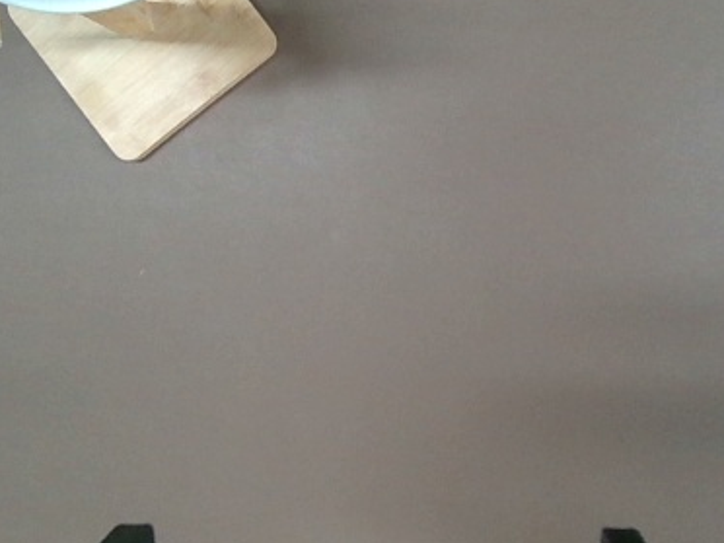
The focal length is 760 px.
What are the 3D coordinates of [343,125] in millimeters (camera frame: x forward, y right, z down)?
(607, -14, -116)

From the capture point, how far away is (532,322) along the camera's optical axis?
0.60m

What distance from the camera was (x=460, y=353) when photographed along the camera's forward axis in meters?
0.61

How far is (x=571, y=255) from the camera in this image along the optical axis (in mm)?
595

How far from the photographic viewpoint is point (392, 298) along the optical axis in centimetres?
61.4

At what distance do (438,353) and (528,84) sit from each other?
226mm

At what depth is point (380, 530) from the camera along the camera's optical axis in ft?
2.07

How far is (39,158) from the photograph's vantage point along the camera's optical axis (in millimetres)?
637

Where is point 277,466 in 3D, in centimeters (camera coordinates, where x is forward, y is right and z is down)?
(63.6, -7.0, 16.3)

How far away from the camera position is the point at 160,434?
0.65 m

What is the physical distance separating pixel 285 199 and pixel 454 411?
22.1 centimetres

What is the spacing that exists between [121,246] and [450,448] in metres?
0.32

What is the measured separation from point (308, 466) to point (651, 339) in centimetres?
30.1

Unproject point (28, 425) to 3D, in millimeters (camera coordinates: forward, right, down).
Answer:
(658, -281, 130)

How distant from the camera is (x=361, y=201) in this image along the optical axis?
61.0cm

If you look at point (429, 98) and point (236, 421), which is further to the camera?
point (236, 421)

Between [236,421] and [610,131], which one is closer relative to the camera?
[610,131]

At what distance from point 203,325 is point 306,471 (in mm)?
149

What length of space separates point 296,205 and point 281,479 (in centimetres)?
22.9

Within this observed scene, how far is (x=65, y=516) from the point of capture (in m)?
0.66

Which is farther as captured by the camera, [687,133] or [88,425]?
[88,425]
